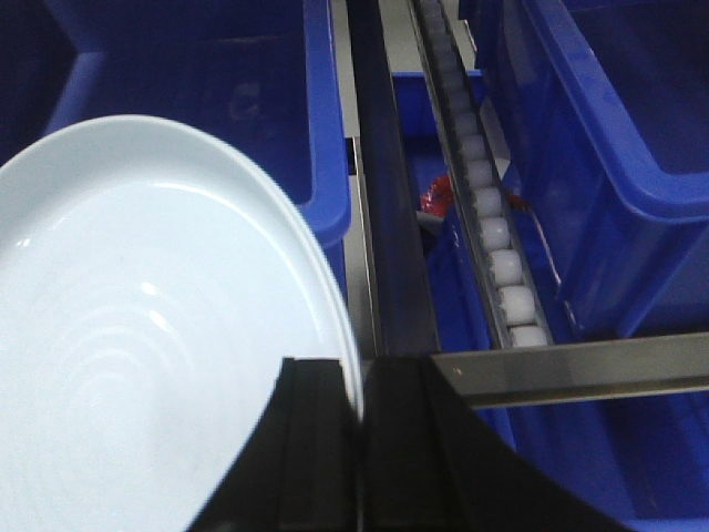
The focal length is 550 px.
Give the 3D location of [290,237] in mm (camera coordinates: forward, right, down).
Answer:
(143, -16, -3)

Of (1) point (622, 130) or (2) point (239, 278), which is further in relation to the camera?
(1) point (622, 130)

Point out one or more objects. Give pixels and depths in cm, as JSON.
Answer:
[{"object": "pale plate", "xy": [156, 367], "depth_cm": 15.6}]

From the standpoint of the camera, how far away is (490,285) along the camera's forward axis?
0.450 meters

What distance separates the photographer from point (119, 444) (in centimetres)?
15.5

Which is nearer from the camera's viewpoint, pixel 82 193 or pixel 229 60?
pixel 82 193

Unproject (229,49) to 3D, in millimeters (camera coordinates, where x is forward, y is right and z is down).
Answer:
(670, -150, -241)

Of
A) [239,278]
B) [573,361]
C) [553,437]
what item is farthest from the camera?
[553,437]

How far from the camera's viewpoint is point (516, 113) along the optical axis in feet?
1.568

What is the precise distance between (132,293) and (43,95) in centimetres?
56.8

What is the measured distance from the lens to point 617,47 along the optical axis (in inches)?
23.97

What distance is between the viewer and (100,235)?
16.9 centimetres

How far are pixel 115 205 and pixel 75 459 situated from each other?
7.4cm

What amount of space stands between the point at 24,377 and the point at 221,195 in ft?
0.269

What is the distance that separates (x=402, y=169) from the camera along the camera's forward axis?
1.577 ft

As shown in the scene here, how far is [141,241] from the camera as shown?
16.4 cm

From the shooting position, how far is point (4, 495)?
157mm

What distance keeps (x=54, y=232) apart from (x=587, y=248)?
30.3 cm
